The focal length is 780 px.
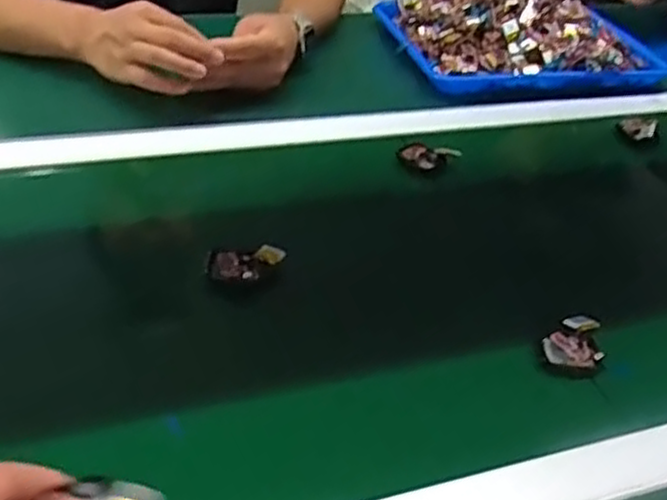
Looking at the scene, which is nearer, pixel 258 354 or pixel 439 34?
pixel 258 354

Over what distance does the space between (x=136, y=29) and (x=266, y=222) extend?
0.222 metres

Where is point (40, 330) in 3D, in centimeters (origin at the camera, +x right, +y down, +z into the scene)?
(-32.1, 8.8, 86.4)

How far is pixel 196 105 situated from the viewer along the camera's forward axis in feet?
2.704

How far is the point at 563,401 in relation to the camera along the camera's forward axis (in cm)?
54.7

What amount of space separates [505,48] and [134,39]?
443mm

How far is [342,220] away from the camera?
0.756 m

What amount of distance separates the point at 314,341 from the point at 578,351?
11.64 inches

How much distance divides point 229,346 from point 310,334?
87 millimetres

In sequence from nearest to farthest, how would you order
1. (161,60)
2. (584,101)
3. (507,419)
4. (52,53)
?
(507,419)
(161,60)
(52,53)
(584,101)

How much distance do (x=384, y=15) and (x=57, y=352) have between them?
572 mm

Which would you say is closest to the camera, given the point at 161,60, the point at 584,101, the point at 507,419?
the point at 507,419

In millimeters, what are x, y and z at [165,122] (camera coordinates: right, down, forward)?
(-179, -136, 834)

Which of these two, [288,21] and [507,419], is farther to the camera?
[288,21]

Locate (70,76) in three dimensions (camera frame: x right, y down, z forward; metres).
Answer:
(-0.279, -0.184, 0.834)

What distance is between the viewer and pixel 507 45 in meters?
0.933

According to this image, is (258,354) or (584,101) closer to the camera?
(258,354)

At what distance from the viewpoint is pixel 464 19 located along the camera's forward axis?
0.954 m

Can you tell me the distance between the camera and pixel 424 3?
1.007 meters

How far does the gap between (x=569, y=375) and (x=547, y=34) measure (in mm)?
530

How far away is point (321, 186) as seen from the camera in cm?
76.2

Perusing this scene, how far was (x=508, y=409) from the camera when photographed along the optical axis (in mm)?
570

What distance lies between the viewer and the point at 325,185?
76.0 cm
